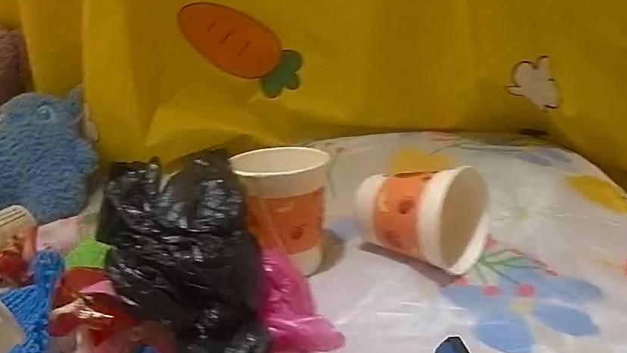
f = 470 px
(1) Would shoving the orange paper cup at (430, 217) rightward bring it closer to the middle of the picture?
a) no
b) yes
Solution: a
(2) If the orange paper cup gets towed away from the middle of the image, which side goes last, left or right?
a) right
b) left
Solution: b
